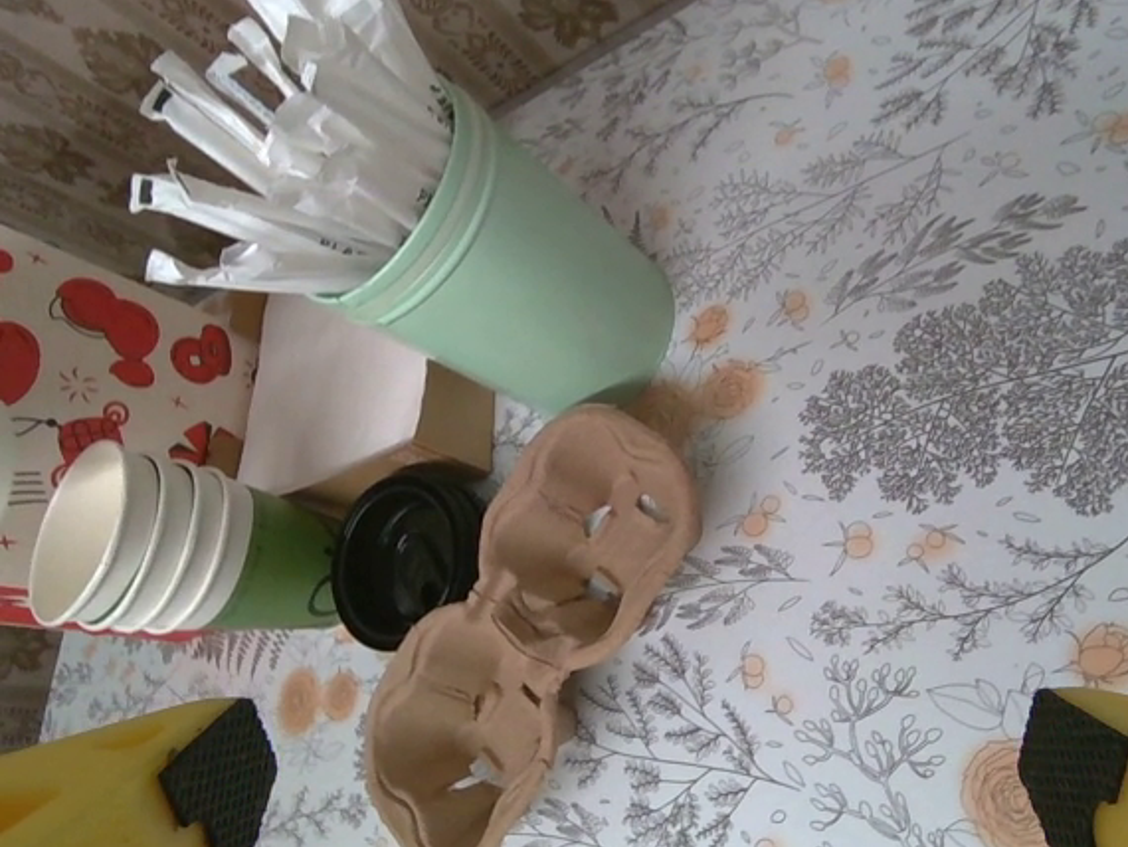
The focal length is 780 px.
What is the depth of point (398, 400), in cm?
43.4
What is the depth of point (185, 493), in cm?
36.9
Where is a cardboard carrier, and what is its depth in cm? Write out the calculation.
Location: (533, 654)
Endpoints: (395, 838), (650, 428)
Apparent span = √((650 − 395)² + (838 − 428)²) = 483 px
Actual span ≈ 21.5 cm
Depth = focal length × actual span / apparent span = 780 × 21.5 / 483 = 34.7 cm
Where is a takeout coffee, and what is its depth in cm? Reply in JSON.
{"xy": [406, 561], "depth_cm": 41.7}
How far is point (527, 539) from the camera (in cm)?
37.2
